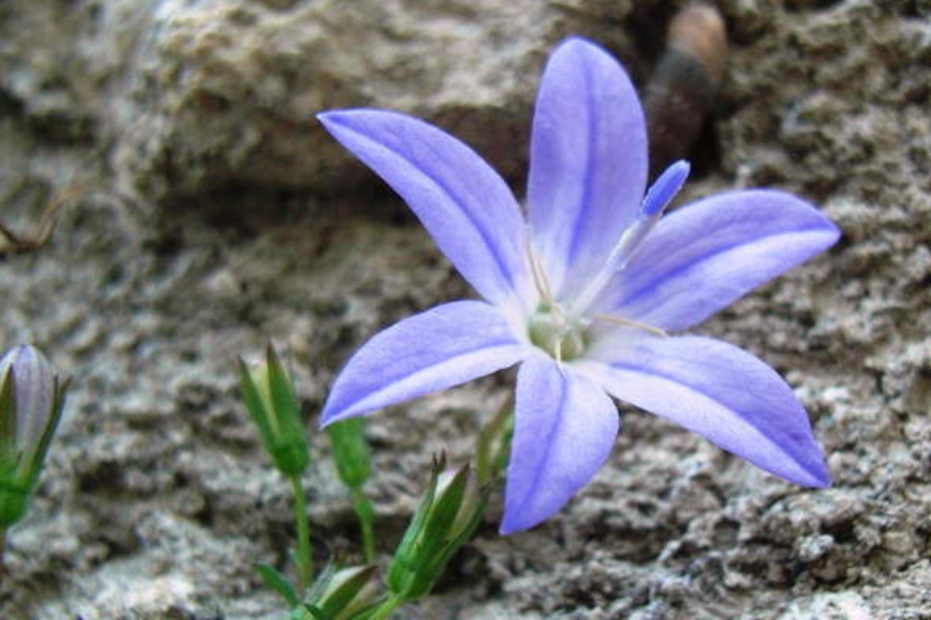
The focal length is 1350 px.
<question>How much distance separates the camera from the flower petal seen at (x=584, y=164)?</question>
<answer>7.7 centimeters</answer>
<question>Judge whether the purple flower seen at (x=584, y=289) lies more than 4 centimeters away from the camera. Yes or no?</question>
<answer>yes</answer>
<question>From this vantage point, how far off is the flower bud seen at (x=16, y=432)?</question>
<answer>7.2 centimeters</answer>
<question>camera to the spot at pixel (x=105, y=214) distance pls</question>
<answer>9.5 centimeters</answer>
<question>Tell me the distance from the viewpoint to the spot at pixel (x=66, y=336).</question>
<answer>9.1 centimeters</answer>
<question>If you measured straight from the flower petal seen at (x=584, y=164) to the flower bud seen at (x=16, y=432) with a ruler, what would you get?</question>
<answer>3.4 centimeters</answer>
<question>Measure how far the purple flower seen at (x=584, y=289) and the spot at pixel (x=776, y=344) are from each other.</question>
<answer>1.4 centimeters</answer>
